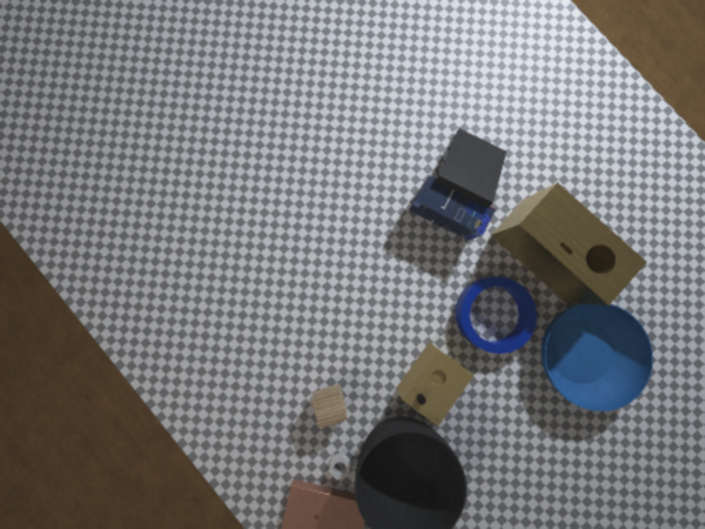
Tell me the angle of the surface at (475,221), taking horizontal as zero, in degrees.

1

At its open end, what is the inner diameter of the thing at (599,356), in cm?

13.6

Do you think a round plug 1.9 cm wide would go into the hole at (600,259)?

Yep.

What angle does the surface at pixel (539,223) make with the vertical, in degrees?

90

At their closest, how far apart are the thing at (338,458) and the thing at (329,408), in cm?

5.3

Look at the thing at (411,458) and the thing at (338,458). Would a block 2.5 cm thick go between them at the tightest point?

Nope.

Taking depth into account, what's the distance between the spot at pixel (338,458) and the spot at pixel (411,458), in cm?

9.9

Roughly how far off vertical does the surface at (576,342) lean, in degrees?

90

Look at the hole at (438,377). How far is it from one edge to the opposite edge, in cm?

1.9

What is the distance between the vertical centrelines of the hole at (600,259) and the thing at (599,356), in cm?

12.4

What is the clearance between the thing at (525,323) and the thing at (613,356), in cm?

1.3

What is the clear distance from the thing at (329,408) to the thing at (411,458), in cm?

3.5

